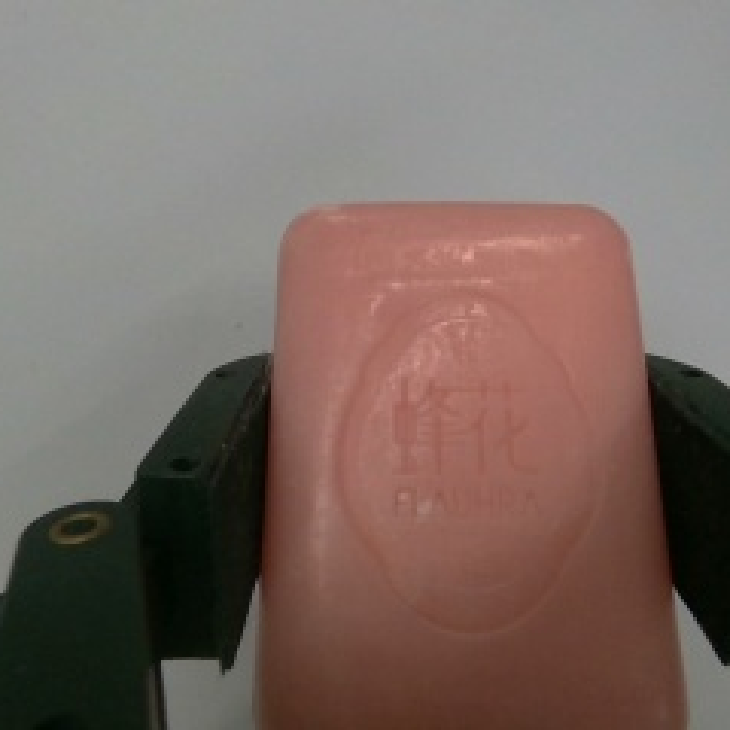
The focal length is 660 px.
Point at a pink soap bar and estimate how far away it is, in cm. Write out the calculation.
Location: (466, 588)
Edge pixels: (269, 466), (655, 466)
Size in pixels = 655 − 269 = 386 px
Actual size ≈ 4.9 cm
Depth = focal length × actual size / size in pixels = 660 × 4.9 / 386 = 8.4 cm
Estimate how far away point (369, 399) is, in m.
0.08
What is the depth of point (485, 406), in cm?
8.2
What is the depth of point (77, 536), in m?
0.06
